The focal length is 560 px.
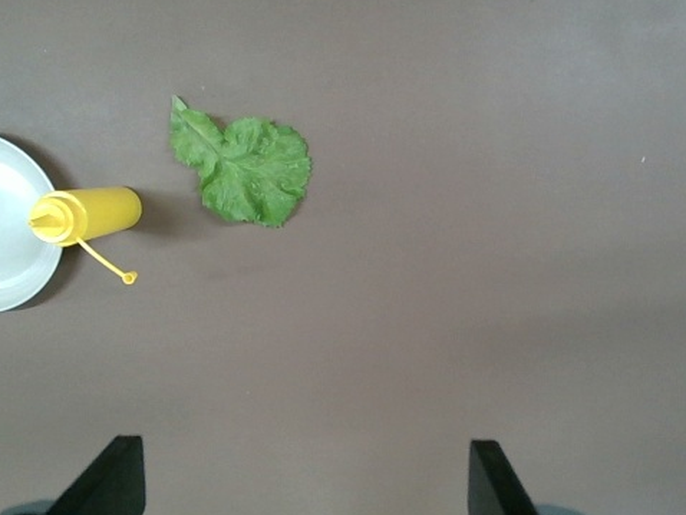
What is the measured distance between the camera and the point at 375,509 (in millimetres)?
673

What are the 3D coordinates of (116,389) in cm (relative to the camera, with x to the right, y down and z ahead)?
(-26.3, 15.3, 64.7)

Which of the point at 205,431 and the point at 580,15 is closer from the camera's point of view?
the point at 580,15

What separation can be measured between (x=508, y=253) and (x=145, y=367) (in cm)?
43.4

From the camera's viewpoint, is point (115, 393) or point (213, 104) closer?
point (213, 104)

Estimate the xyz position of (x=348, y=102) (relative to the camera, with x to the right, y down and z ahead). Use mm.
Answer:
(5, -165, 590)

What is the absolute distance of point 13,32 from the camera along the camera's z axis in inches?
22.78

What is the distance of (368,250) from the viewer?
0.618m

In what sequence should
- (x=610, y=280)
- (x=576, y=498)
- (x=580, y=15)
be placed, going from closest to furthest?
(x=580, y=15) < (x=610, y=280) < (x=576, y=498)

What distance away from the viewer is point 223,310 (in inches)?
24.83

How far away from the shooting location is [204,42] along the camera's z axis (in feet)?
1.900

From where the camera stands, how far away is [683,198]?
1.987 feet

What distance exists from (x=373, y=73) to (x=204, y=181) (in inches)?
8.40

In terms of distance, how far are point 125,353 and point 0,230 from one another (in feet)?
0.626

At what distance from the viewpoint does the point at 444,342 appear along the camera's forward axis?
0.635 m

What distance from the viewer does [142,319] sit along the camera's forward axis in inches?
24.90

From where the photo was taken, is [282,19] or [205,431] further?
[205,431]

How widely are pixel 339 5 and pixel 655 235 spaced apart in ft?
1.403

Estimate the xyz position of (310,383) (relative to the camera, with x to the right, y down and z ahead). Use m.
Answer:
(-0.037, 0.146, 0.645)

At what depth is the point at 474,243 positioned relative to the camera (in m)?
0.616

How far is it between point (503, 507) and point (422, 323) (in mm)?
519

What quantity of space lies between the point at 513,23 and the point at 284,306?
391mm

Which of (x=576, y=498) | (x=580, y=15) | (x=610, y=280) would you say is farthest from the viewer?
(x=576, y=498)
